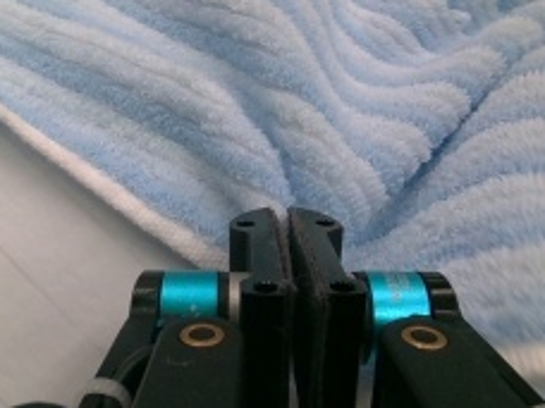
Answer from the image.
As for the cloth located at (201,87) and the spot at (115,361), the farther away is the cloth located at (201,87).
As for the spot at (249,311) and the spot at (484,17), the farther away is the spot at (484,17).
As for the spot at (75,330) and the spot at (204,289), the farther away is the spot at (75,330).
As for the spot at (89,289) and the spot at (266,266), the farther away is the spot at (89,289).
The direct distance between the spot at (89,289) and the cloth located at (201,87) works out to 6.1 centimeters.
